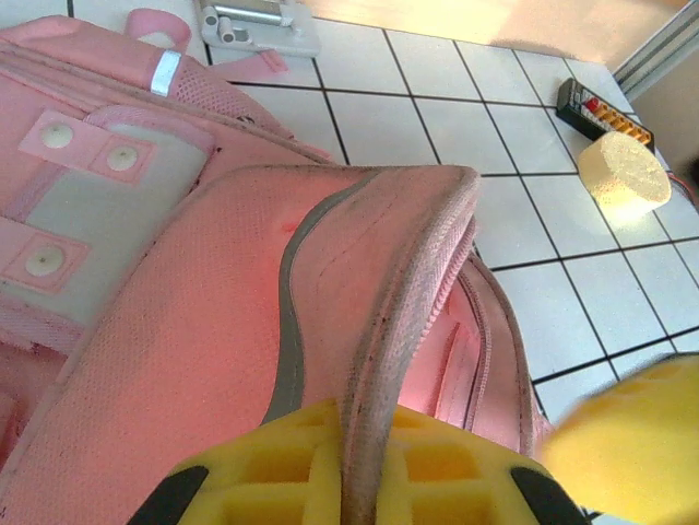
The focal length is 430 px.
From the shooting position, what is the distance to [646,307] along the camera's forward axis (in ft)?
1.45

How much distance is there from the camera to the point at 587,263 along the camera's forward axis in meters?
0.44

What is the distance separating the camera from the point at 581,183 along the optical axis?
19.52 inches

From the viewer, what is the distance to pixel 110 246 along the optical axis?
7.44 inches

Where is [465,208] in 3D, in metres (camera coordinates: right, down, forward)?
(0.025, -0.012, 0.089)

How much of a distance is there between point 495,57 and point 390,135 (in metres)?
0.24

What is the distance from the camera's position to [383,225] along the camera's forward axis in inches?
3.95

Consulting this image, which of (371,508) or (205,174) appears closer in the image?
(371,508)

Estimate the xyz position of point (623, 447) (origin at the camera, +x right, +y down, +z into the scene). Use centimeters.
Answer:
(8.4, 5.6, 13.1)

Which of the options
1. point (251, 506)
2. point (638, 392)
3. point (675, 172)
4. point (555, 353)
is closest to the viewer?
point (251, 506)

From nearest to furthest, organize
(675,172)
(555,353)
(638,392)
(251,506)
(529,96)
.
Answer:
(251,506) → (638,392) → (555,353) → (529,96) → (675,172)

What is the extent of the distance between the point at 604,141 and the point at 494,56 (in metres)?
0.17

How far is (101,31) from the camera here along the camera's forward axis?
26.6cm

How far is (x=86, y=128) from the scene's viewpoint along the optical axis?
0.22 metres

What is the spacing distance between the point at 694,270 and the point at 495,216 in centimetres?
28.5

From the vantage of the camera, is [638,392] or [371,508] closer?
[371,508]

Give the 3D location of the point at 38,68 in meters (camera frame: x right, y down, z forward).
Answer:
(-0.168, -0.107, 0.233)

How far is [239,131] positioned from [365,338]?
0.21 m

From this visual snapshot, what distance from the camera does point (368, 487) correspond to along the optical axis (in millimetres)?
64

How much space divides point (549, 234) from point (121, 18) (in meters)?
0.43

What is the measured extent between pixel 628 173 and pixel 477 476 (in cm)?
52.2

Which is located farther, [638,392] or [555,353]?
[555,353]

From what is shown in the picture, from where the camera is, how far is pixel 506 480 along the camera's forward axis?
0.197ft
